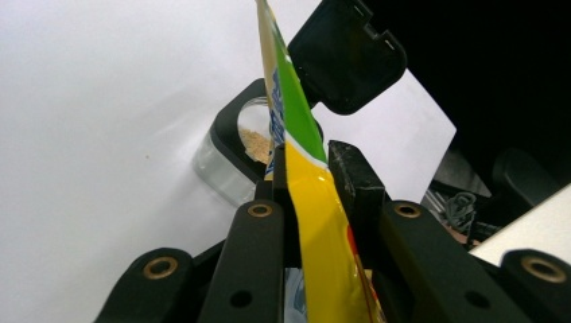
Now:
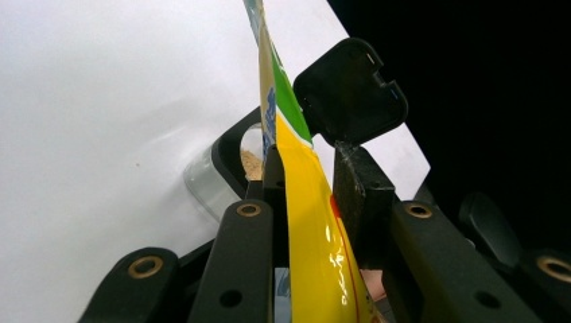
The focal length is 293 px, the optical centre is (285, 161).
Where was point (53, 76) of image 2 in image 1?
[58, 81]
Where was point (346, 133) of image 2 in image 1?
[348, 97]
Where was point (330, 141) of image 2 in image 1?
[332, 108]
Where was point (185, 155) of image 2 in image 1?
[192, 143]
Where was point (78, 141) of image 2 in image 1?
[88, 140]
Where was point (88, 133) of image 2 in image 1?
[96, 132]
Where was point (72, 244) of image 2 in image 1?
[93, 236]
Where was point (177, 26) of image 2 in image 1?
[170, 18]
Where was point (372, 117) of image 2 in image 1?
[371, 74]
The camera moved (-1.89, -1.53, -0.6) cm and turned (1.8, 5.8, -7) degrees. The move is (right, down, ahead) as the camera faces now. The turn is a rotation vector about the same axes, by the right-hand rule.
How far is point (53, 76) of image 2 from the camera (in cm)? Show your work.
Match in image 1: (58, 81)
Lens distortion: small
Corrected for the turn = (58, 81) rotated by (-1.8, -5.8, 7) degrees = (21, 53)
Shift in x = 21 - 53 = -32 px
Pixels from centre = 21 - 285 = -264 px
Depth = (focal length * move right - pixels from centre * move ahead) / shift = (293 * (-1.89) - (-264) * (-0.6)) / (-32) = (-553.77 - 158.4) / (-32) = -712.17 / (-32) = 22.3 cm
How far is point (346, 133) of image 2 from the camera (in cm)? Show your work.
Match in image 1: (348, 97)
Lens distortion: small
Corrected for the turn = (348, 97) rotated by (-1.8, -5.8, 7) degrees = (324, 114)
Shift in x = 324 - 346 = -22 px
Pixels from centre = 324 - 285 = 39 px
Depth = (focal length * move right - pixels from centre * move ahead) / shift = (293 * (-1.89) - 39 * (-0.6)) / (-22) = (-553.77 - (-23.4)) / (-22) = -530.37 / (-22) = 24.1 cm
